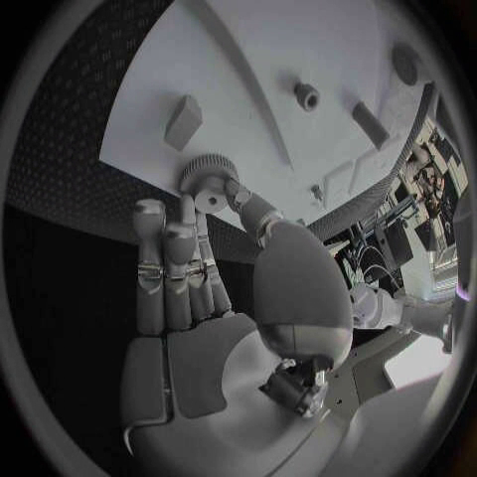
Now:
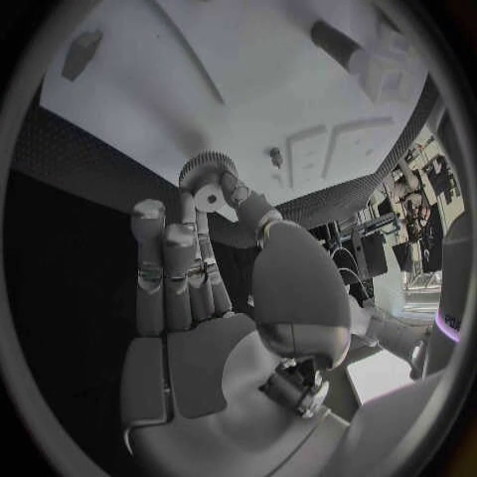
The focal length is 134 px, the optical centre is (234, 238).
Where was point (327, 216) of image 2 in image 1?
[350, 219]
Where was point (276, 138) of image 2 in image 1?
[317, 178]
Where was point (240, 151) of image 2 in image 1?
[291, 193]
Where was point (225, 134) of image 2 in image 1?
[283, 184]
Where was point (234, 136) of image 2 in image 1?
[289, 184]
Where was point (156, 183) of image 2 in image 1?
[218, 226]
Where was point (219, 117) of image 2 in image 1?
[281, 173]
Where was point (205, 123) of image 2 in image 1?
[271, 179]
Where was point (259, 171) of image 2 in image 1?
[302, 203]
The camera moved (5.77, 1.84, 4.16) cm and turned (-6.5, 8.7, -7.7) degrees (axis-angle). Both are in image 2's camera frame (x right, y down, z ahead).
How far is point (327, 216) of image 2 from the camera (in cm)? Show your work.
Same point in image 1: (350, 219)
Lens distortion: too large to triangulate
Estimated depth ≈ 47.0 cm
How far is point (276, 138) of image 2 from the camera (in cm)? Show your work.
Same point in image 1: (317, 178)
Lens distortion: too large to triangulate
Estimated depth ≈ 13.7 cm
